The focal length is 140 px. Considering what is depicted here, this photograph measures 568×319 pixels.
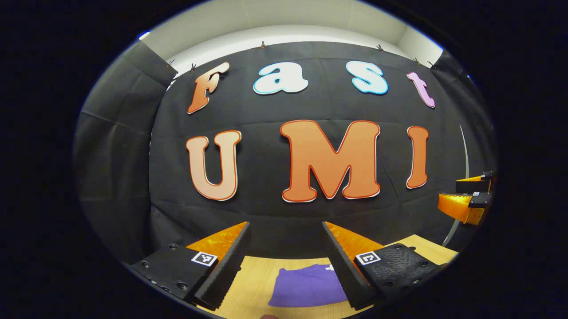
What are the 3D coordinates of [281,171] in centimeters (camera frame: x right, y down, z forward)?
(-0.8, 2.9, 50.9)

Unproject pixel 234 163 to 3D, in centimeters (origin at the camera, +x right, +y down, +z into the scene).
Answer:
(-18.8, -0.4, 52.8)

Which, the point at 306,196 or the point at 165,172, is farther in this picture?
the point at 165,172

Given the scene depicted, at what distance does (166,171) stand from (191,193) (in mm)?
225

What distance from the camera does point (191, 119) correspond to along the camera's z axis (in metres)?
0.57

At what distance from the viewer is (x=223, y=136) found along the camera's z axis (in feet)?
1.76

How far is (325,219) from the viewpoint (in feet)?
1.65

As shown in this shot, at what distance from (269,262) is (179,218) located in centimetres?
54.6

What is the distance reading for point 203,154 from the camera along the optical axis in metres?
0.55

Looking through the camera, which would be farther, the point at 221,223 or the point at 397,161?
the point at 221,223

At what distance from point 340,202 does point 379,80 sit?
0.61m

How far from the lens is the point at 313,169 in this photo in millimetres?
473

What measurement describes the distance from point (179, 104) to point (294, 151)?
2.399 ft

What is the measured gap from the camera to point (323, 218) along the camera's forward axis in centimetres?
50.4

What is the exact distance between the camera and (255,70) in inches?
20.91

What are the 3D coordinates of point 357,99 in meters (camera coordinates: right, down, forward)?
(0.289, -0.289, 0.445)

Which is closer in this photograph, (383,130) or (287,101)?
(383,130)

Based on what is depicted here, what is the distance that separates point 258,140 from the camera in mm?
520

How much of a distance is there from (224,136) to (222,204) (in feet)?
1.09

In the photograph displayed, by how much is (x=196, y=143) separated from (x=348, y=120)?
2.135ft

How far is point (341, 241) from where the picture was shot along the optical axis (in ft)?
0.31
